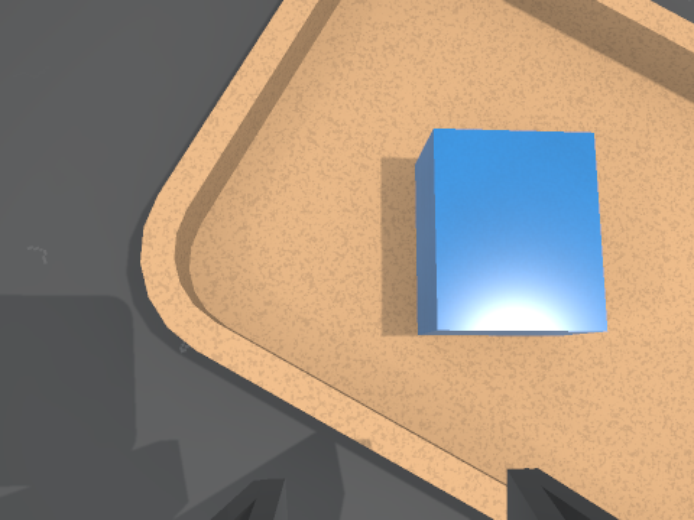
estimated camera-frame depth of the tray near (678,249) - 16.3cm.
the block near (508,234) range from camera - 13.4cm.
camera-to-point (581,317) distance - 13.2cm.
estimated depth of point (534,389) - 15.4cm.
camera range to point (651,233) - 16.3cm.
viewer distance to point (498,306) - 13.1cm.
